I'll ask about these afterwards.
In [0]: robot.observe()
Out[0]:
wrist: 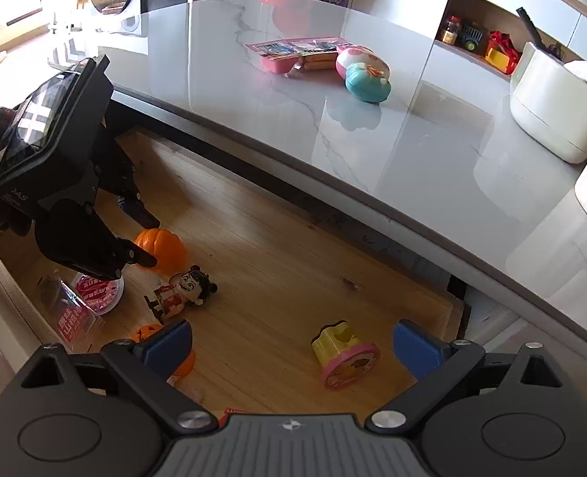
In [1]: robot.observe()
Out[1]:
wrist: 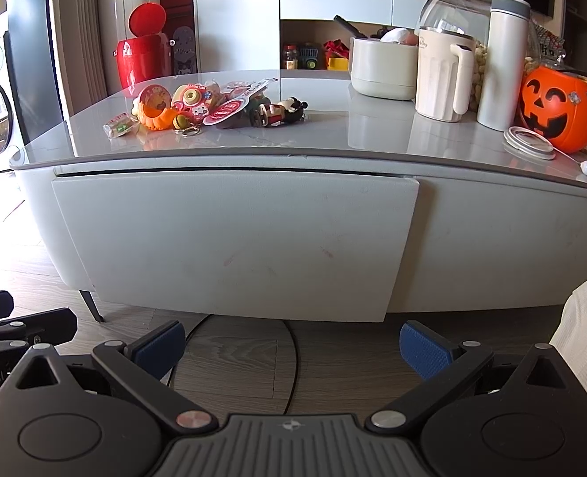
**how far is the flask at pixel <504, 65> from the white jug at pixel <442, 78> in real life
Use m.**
0.12 meters

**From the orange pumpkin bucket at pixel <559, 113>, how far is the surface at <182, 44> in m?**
1.93 meters

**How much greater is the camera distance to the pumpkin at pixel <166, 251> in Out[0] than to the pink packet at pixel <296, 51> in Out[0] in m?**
0.05 meters

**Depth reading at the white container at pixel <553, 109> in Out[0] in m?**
0.27 meters

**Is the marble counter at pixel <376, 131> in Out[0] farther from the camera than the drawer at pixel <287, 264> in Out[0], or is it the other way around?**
The drawer

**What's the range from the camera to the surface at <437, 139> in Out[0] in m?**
0.24 meters

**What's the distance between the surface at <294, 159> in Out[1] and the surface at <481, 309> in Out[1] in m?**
0.38 meters

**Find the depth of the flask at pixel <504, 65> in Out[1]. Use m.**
0.38 meters

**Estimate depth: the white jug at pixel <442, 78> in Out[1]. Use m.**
0.40 meters

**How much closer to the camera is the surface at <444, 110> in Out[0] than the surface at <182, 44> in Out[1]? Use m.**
1.35 meters

